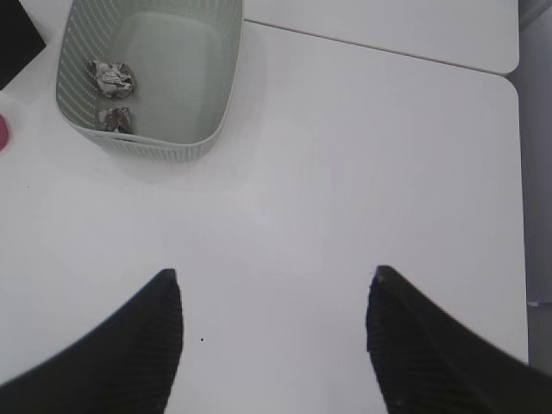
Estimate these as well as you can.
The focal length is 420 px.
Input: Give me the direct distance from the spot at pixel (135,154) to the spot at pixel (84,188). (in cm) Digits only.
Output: 7.2
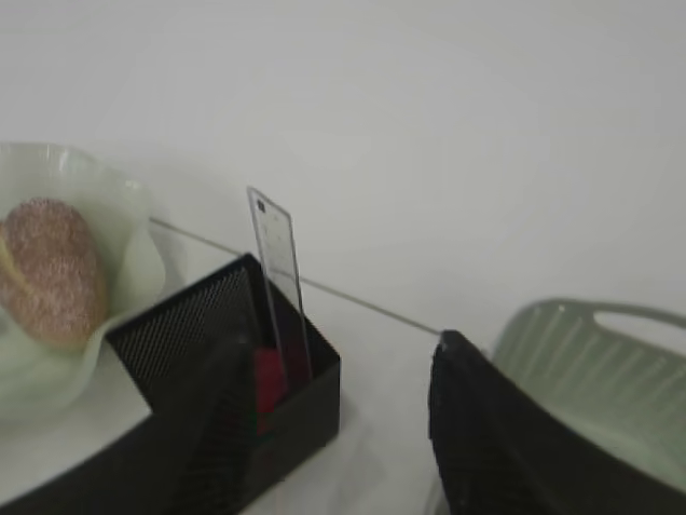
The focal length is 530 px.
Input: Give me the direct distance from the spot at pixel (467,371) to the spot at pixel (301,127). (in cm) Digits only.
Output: 38.6
